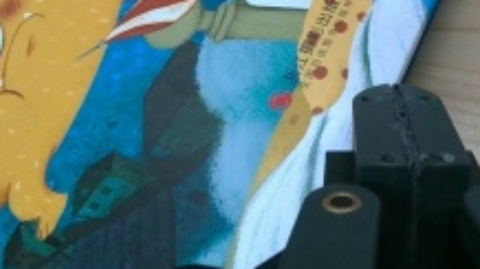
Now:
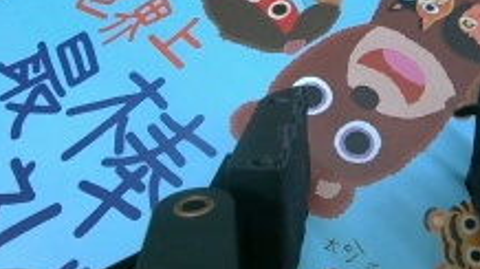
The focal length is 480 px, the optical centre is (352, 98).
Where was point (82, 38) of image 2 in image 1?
out of view
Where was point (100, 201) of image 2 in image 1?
out of view
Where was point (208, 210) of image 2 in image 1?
on the gripper
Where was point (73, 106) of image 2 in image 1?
out of view
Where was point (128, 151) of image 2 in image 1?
out of view
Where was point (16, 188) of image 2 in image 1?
out of view
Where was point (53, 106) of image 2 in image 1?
out of view
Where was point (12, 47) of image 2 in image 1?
out of view
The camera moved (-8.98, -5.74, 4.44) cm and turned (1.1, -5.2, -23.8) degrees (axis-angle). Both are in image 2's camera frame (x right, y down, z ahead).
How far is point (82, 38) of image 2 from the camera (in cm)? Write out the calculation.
Match in image 1: out of view, so can't triangulate
Depth by eye: about 13.9 cm
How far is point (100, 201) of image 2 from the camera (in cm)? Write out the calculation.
Match in image 1: out of view, so can't triangulate
Depth by eye: about 11.1 cm
